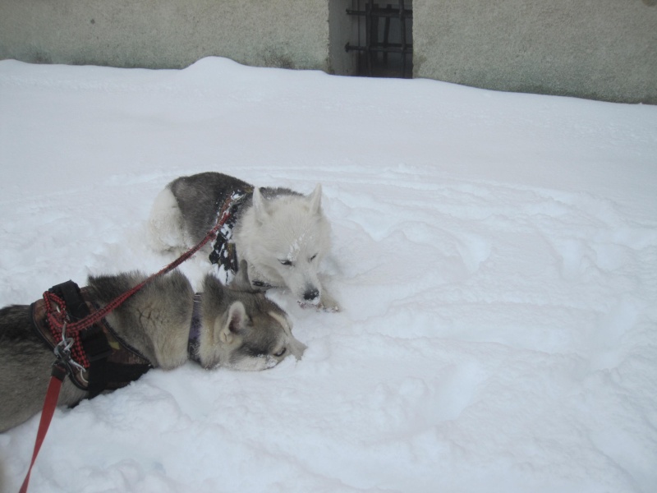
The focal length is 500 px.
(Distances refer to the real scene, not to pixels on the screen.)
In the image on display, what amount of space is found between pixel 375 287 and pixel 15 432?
83.6 inches

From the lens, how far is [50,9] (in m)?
8.44

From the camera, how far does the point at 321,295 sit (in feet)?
10.7

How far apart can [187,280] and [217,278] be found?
0.60ft

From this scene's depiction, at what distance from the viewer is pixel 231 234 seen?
364cm

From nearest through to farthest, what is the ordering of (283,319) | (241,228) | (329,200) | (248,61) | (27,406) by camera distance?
1. (27,406)
2. (283,319)
3. (241,228)
4. (329,200)
5. (248,61)

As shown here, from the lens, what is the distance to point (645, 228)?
356 centimetres

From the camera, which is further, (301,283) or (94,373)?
(301,283)

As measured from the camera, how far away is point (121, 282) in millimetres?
2643

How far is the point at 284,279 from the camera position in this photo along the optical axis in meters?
3.37

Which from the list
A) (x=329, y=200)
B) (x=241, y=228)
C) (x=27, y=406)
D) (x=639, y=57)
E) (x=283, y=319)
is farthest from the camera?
(x=639, y=57)

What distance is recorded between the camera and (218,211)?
3832 mm

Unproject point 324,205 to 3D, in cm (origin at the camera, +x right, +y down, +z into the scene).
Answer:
(-3, -37, 441)

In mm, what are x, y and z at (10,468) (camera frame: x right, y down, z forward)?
(-1337, 933, 2100)

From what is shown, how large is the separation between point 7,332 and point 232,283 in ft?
3.69

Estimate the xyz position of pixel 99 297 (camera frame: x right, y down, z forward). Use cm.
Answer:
(-115, 26, 250)

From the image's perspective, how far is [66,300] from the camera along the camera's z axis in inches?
89.7

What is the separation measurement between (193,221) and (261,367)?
5.59 feet

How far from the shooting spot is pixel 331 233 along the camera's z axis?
362 cm

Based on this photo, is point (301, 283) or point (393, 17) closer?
point (301, 283)

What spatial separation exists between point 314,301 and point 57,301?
1.42 m

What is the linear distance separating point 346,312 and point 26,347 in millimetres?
1776

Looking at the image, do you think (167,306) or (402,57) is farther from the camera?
(402,57)
